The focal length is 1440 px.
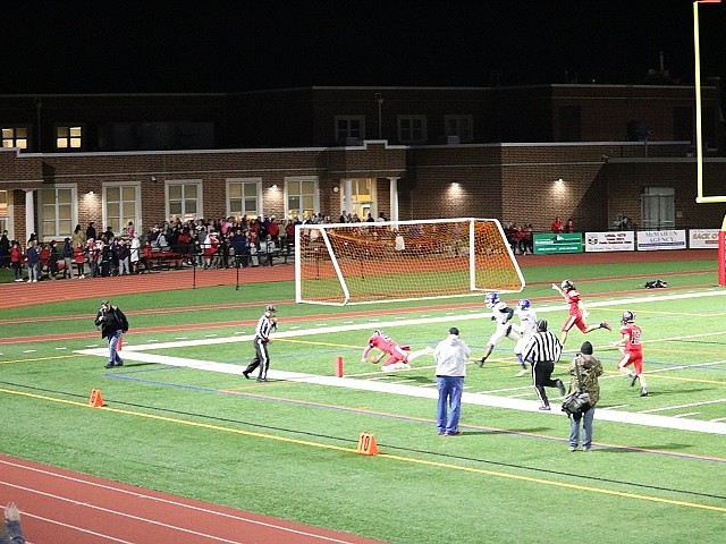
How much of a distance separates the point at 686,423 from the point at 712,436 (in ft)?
3.77

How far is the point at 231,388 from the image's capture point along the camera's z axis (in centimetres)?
2669

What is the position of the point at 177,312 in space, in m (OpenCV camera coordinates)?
(-5.44, 1.18, 42.06)

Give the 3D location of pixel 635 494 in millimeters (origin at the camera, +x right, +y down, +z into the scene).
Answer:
(3259, 2663, 17212)

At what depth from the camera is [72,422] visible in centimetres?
2320

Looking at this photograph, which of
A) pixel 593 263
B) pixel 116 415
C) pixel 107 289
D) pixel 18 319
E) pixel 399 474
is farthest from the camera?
pixel 593 263

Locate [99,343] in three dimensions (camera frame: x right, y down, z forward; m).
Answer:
(-6.29, 1.72, 34.21)

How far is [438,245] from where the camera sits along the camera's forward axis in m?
55.0

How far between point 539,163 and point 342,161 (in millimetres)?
9274

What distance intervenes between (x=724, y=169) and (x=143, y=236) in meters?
27.0

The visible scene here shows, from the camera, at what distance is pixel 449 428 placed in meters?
21.5

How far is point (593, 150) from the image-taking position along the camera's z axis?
223 ft

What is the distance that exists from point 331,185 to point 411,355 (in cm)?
3877

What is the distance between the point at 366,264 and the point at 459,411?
31182mm

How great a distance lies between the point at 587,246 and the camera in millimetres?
63590

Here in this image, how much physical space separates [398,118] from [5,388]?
4721cm

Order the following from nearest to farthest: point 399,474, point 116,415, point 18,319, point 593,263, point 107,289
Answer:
point 399,474 → point 116,415 → point 18,319 → point 107,289 → point 593,263

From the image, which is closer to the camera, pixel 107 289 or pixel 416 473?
pixel 416 473

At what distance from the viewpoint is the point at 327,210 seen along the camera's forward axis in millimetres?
66048

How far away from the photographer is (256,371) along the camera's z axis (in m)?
28.4

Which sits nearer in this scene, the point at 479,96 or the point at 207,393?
the point at 207,393

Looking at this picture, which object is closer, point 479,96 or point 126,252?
point 126,252

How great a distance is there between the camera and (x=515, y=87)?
74161 mm
